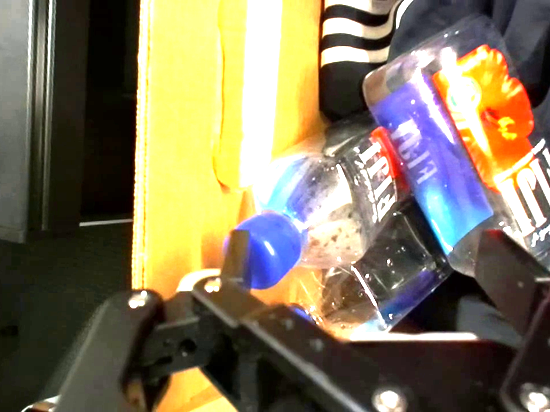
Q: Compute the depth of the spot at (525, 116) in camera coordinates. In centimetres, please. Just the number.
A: 20.1
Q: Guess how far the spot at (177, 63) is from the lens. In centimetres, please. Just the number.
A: 18.5
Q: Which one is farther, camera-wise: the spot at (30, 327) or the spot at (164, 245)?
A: spot at (30, 327)
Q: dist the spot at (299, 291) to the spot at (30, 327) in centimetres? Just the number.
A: 232.1
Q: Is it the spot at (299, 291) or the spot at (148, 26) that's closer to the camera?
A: spot at (148, 26)
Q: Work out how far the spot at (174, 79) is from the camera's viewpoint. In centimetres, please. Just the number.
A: 18.3
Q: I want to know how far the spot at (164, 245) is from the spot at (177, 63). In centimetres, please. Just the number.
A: 8.0
